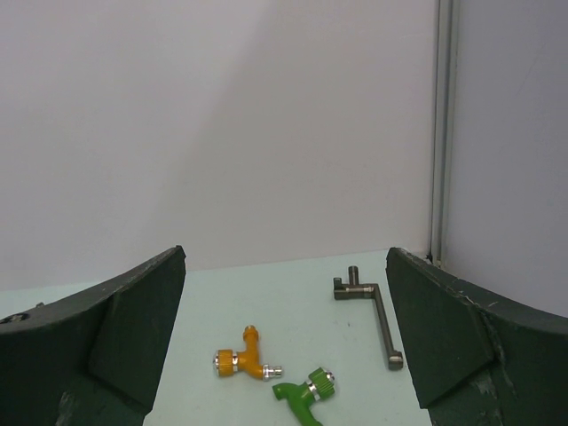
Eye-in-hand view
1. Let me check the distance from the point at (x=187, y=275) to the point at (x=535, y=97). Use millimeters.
731
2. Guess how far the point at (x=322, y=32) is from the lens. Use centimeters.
62.4
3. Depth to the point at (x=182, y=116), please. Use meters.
0.689
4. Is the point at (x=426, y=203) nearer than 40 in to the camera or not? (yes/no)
yes
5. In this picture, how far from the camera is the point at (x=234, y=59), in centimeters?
64.4
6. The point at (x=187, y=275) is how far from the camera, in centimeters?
81.9
